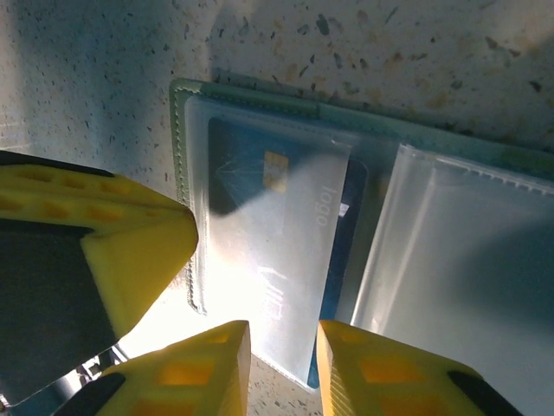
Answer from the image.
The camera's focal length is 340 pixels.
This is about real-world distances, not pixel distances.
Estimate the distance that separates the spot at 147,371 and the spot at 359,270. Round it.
About 2 inches apart.
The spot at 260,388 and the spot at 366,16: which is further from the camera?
The spot at 260,388, it's more distant.
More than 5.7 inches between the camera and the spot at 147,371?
No.
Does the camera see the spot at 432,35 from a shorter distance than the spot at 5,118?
Yes.
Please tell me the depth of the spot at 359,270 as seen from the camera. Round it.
The camera is 4 inches from the spot at 359,270.
